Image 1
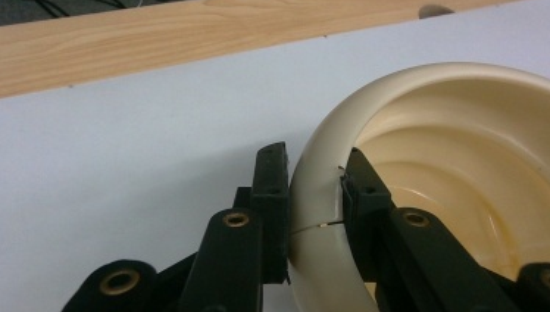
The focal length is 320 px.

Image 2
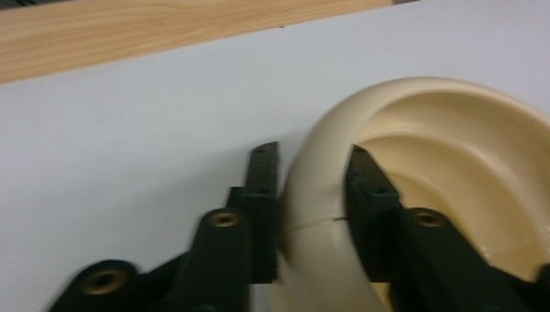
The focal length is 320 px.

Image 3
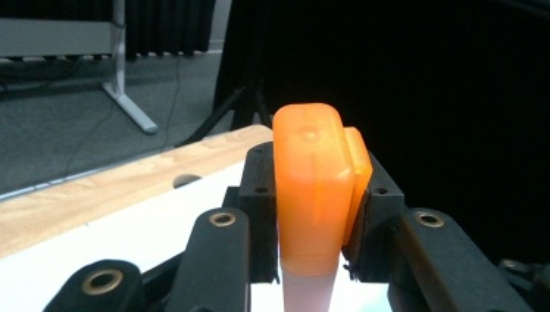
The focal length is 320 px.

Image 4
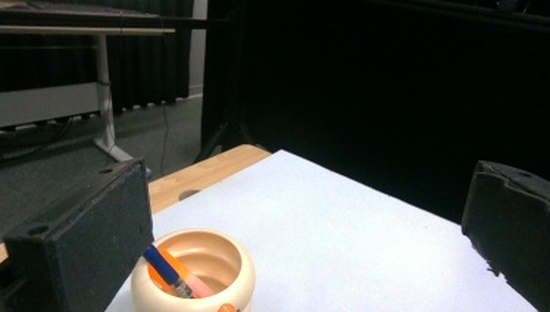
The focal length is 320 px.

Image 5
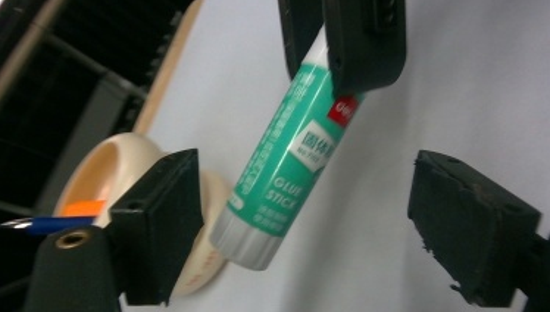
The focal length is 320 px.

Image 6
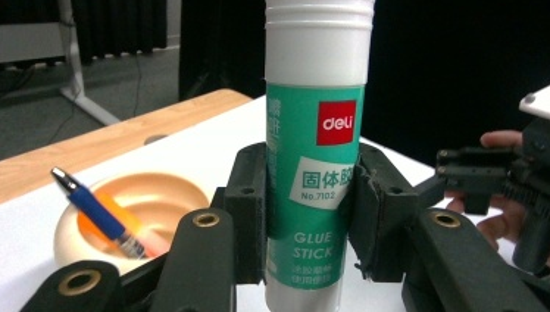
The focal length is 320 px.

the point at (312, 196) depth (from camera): 8.8 cm
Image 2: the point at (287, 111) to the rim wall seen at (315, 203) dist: 14.8 cm
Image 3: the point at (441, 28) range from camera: 99.4 cm
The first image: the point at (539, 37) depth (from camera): 30.8 cm
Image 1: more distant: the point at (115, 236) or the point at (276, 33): The point at (276, 33)
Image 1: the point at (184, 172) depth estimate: 20.1 cm
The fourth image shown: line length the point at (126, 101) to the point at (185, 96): 56.8 cm
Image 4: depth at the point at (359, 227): 51.3 cm
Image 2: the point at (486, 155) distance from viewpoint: 10.4 cm
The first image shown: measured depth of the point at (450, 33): 29.7 cm
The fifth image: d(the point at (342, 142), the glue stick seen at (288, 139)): 12.5 cm
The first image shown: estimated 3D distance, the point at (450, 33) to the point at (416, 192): 20.4 cm
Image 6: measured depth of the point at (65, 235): 17.6 cm
